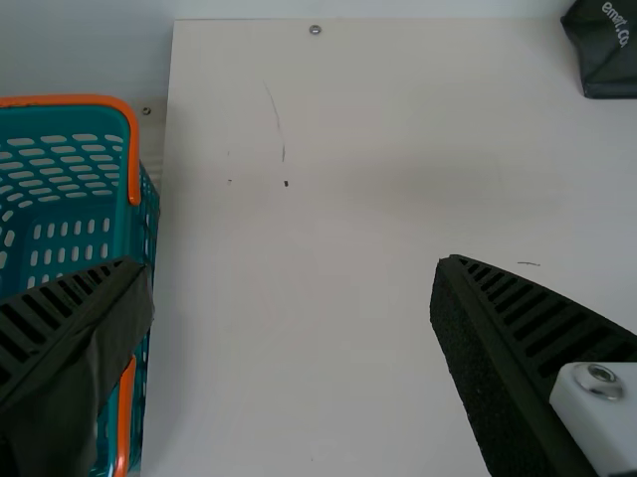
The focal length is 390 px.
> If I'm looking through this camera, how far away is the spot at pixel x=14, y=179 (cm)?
About 43.7 cm.
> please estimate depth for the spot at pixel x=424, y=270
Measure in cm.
About 37.9 cm.
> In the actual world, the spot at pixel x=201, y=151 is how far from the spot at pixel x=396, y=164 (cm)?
About 20.9 cm.
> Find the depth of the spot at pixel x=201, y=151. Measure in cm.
About 41.4 cm.
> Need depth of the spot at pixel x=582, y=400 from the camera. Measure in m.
About 0.060 m.
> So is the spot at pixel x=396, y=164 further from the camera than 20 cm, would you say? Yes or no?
Yes.
